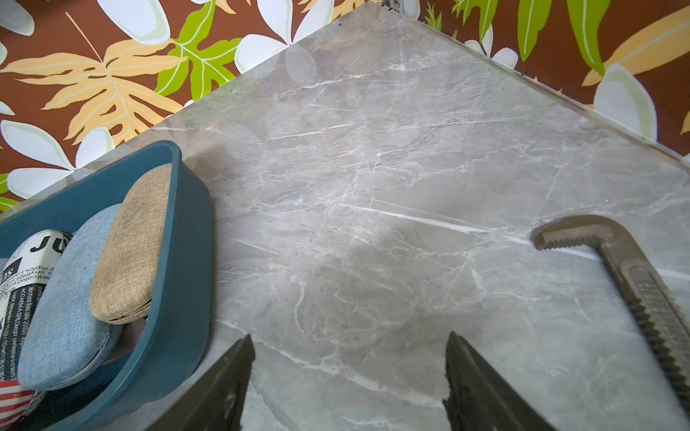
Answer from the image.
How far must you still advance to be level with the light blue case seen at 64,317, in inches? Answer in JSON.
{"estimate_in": 2.6}
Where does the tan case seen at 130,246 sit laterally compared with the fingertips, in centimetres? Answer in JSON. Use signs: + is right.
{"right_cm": -17.2}
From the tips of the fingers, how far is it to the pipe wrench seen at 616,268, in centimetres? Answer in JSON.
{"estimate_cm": 18.5}
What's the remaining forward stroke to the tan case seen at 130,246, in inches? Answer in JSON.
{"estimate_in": 3.9}
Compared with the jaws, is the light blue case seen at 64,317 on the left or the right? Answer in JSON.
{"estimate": "left"}
